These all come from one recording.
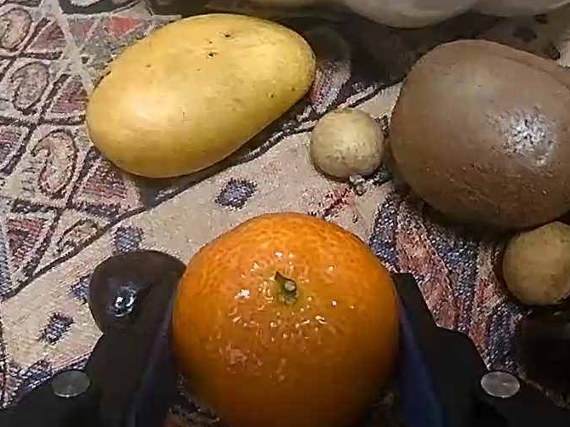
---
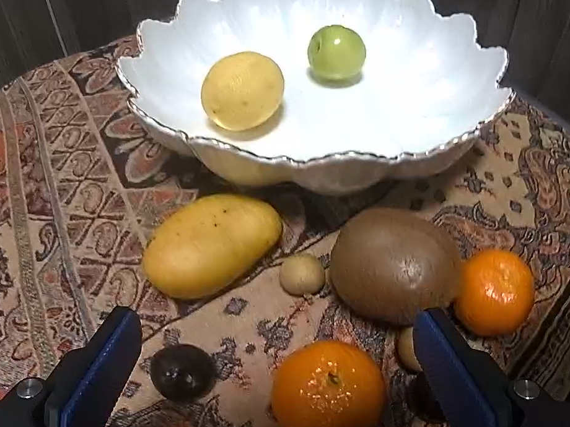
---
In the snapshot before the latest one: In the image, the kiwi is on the right.
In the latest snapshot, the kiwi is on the right.
